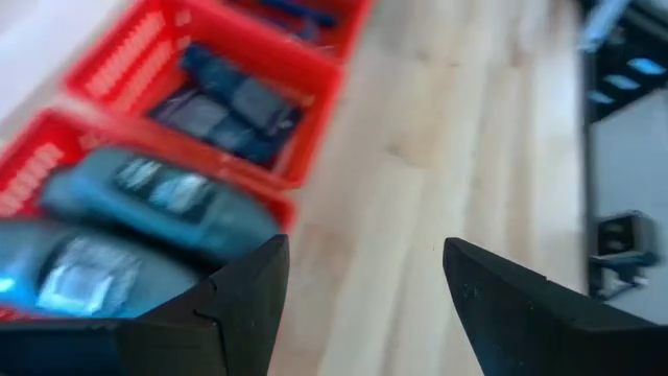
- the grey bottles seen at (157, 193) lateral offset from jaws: 106 millimetres left
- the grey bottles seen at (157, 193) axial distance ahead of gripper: 71 millimetres
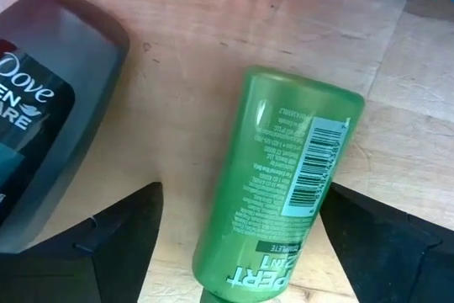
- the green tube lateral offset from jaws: 8 millimetres right
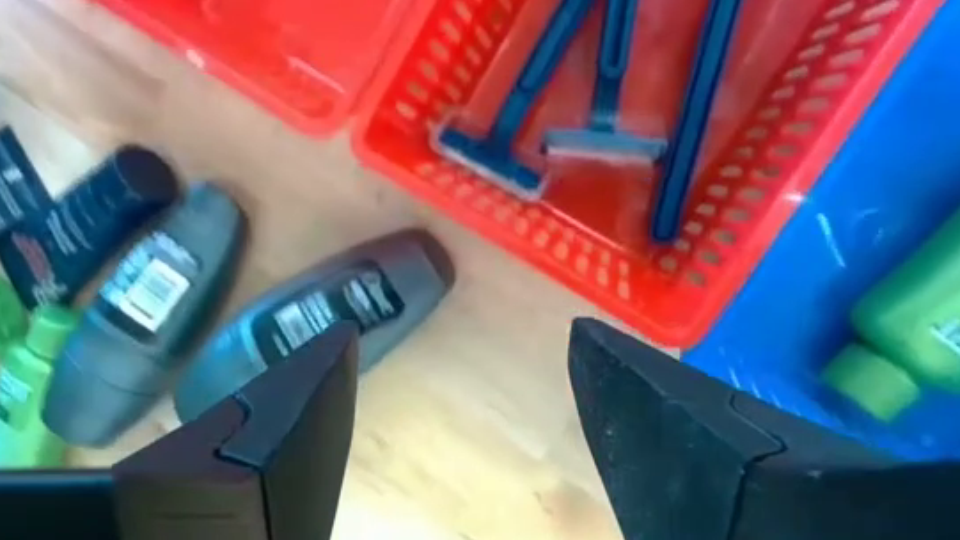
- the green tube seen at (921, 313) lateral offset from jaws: 136 millimetres right
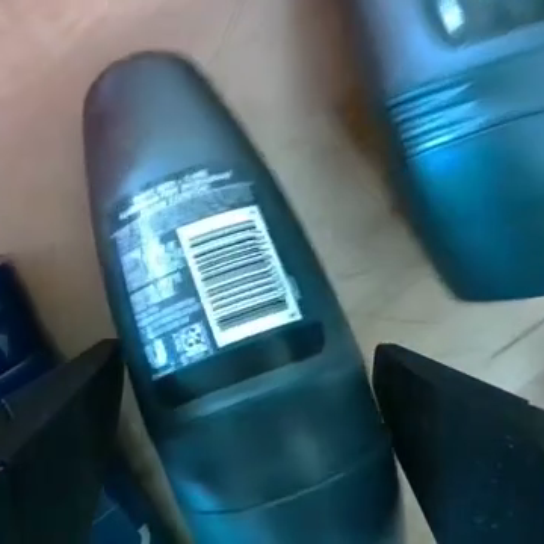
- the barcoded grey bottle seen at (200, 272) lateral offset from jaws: 11 millimetres left
